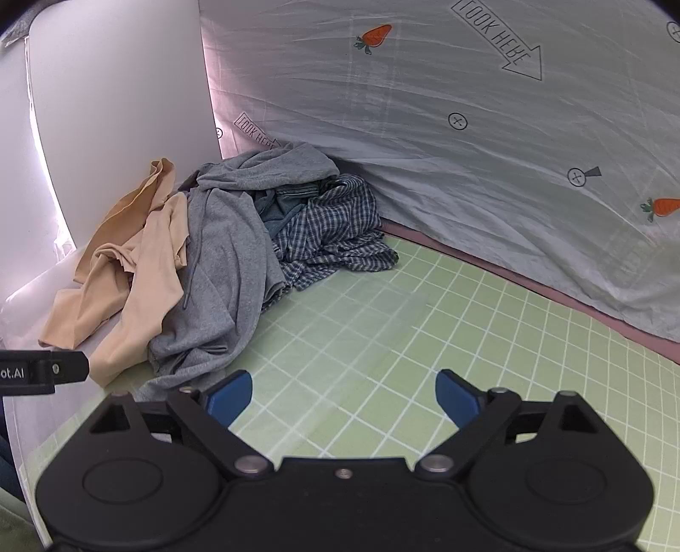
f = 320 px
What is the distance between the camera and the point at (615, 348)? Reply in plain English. The depth at the point at (615, 348) is 33.0 cm.
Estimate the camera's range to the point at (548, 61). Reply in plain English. The point at (548, 61) appears at a camera distance of 24.9 cm.
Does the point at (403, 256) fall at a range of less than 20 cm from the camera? Nope.
